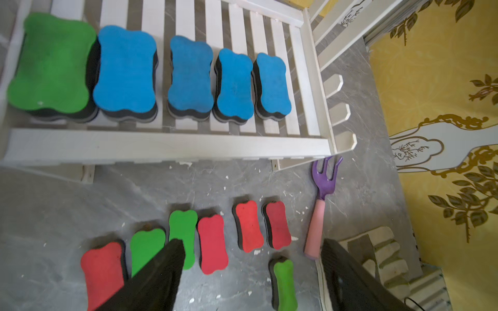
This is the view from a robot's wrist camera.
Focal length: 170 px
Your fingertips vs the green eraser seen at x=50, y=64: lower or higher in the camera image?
lower
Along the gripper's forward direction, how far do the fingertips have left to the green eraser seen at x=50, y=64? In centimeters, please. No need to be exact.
7
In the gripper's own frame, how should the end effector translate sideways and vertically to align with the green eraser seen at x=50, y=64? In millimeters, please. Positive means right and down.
(-134, -84)
